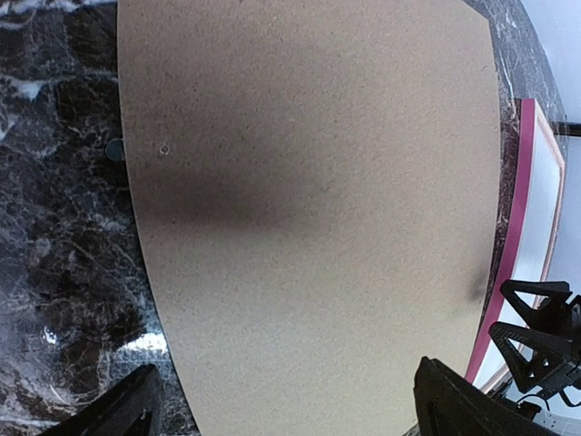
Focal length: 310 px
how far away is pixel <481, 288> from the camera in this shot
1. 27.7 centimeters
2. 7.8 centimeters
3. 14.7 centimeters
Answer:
1
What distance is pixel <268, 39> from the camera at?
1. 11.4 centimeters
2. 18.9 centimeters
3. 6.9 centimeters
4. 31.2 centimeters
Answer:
1
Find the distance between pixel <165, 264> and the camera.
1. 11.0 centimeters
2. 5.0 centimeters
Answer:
1
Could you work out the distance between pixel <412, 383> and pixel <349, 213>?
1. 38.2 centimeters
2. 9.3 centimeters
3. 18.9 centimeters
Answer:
3
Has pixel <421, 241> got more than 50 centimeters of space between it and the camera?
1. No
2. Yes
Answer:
1
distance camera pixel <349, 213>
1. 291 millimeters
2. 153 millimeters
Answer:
2
